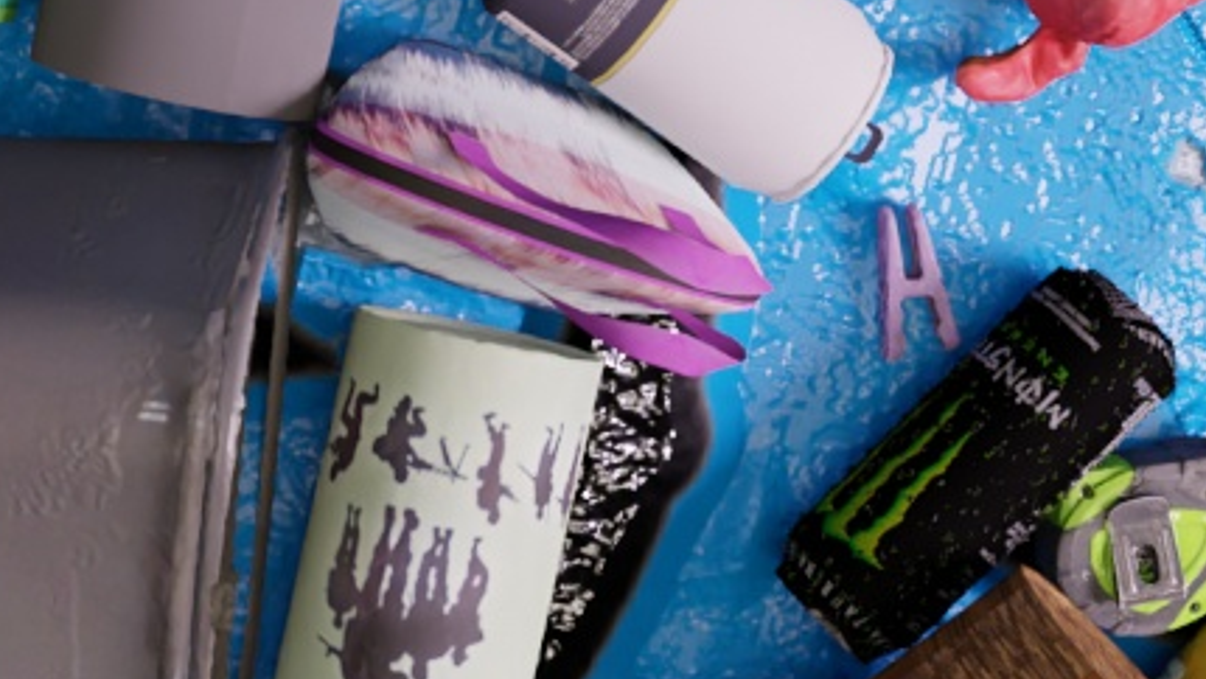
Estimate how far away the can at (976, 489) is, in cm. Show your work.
Endpoints: (819, 618), (1136, 304)
Real size ≈ 13.9 cm
Apparent size = √((1136 − 819)² + (618 − 304)²) = 446 px
Focal length ≈ 2570 px
Depth = focal length × real size / apparent size = 2570 × 13.9 / 446 = 80.1 cm
